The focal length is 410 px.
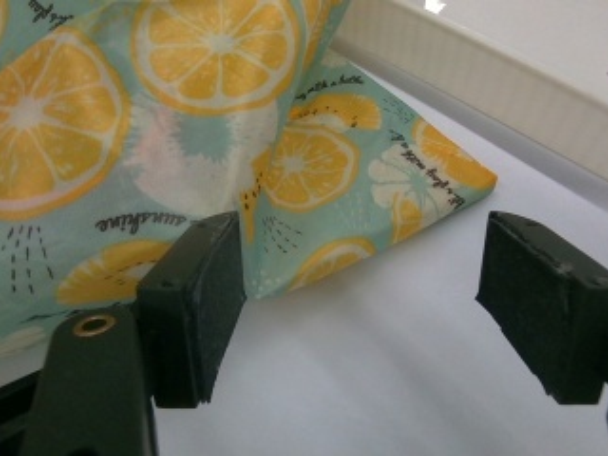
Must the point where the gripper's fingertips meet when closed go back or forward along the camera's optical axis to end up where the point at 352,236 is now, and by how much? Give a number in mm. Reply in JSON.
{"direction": "forward", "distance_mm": 41}

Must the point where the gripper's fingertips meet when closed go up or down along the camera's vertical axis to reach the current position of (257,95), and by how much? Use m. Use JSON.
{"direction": "up", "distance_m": 0.049}

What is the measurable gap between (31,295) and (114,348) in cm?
8.4

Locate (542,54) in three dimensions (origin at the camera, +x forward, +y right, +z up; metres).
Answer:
(0.218, 0.133, 0.097)

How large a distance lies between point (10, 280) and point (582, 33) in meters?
0.295

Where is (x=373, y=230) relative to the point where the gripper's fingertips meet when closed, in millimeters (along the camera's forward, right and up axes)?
(42, 8, 5)

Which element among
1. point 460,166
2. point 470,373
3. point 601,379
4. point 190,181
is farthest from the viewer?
point 460,166

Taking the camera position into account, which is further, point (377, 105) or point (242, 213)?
point (377, 105)

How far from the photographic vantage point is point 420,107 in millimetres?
209

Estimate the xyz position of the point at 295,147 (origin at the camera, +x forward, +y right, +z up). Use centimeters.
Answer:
(17.3, -0.3, 3.4)

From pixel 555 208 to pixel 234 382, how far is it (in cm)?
14.9

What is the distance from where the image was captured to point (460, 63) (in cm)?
19.0

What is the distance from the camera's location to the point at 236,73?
137 mm

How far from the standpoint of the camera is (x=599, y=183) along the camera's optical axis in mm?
174

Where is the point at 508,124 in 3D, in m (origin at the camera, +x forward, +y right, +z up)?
(0.191, 0.099, 0.050)

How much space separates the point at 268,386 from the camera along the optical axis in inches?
5.68

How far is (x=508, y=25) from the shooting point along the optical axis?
235 mm

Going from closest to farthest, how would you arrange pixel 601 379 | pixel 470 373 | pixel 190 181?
pixel 601 379 < pixel 190 181 < pixel 470 373

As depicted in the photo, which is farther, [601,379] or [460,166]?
[460,166]

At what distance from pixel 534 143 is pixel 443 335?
109mm

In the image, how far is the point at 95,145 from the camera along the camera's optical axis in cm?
13.2

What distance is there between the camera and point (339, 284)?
0.529 feet

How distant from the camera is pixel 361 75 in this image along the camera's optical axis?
0.194 metres

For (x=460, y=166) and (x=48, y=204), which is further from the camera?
(x=460, y=166)

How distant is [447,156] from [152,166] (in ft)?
0.373

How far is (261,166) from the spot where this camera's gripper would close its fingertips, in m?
0.044

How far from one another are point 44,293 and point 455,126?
0.182 meters
